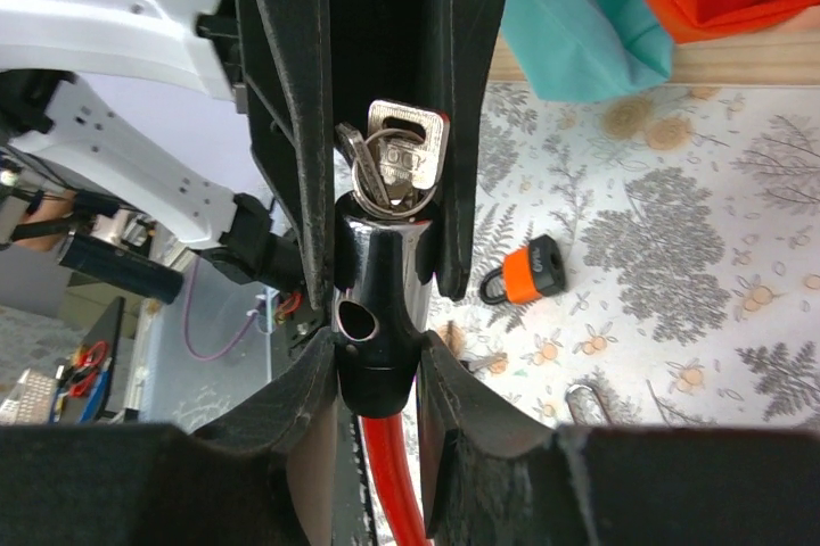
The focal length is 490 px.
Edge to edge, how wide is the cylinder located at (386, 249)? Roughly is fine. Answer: 22 millimeters
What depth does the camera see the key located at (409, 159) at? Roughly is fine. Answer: 105 millimeters
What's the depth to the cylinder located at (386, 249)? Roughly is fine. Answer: 105 millimeters
